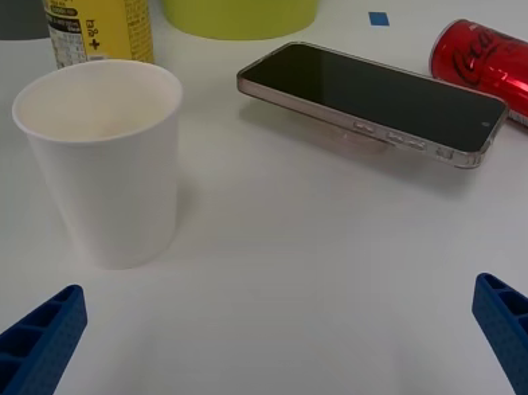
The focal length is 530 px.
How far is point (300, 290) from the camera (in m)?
0.25
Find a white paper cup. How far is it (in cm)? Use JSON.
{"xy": [108, 151], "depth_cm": 20.5}
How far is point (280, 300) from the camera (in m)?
0.24
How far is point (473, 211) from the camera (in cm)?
30.0
